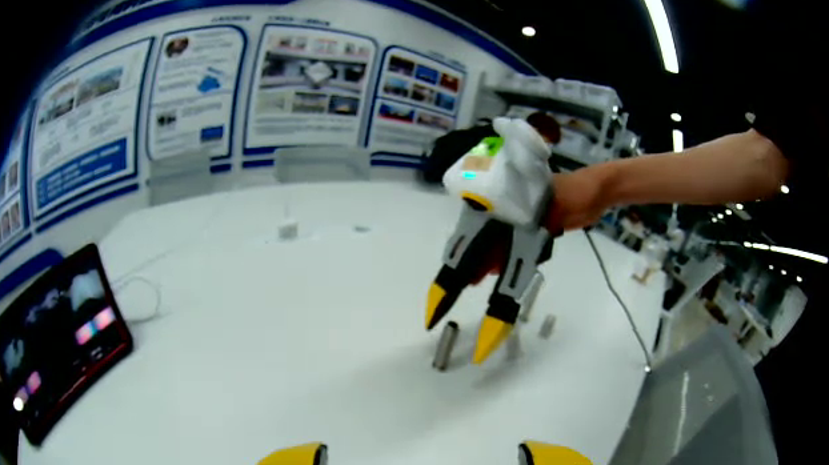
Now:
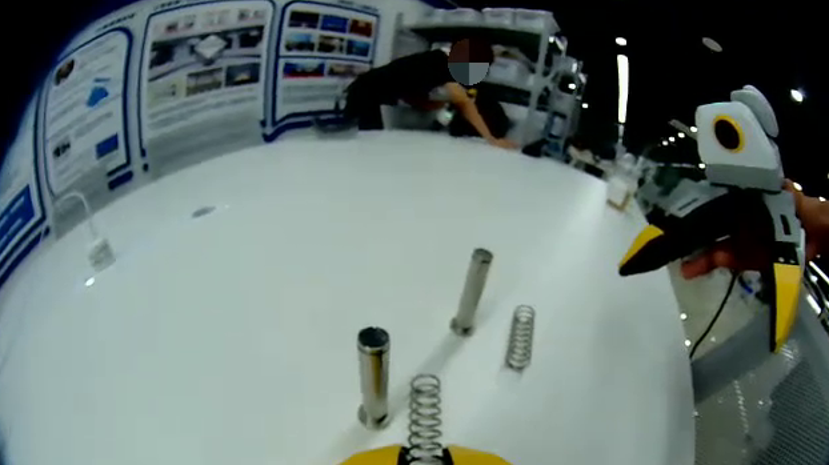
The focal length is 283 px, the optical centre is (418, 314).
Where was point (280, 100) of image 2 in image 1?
[373, 137]
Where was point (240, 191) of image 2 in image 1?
[383, 221]
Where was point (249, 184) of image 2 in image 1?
[387, 218]
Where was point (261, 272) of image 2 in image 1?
[428, 276]
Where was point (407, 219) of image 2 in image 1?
hidden
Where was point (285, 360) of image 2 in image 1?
[454, 311]
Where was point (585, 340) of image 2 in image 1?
[580, 336]
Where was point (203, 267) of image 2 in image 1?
[388, 264]
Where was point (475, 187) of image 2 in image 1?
hidden
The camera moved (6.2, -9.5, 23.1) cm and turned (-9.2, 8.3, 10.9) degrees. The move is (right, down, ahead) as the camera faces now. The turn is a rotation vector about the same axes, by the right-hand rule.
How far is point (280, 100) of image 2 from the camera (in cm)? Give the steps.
Match in image 1: (373, 137)
Lens distortion: too large to triangulate
Depth by eye ≈ 146.5 cm
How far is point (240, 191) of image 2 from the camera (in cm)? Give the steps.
Match in image 1: (383, 221)
Lens distortion: too large to triangulate
Depth by eye ≈ 36.0 cm
